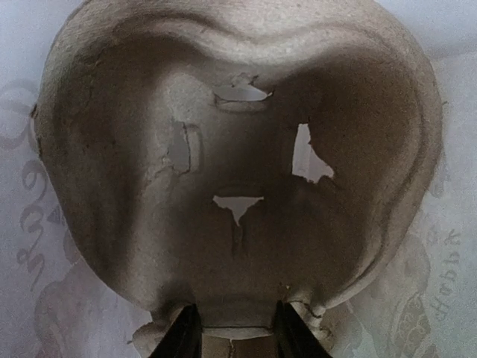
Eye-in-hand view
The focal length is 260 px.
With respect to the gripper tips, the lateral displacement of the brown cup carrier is 34 millimetres to the left.
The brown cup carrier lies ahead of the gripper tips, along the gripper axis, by 11 millimetres.
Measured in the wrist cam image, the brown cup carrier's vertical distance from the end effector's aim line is 75 millimetres up.
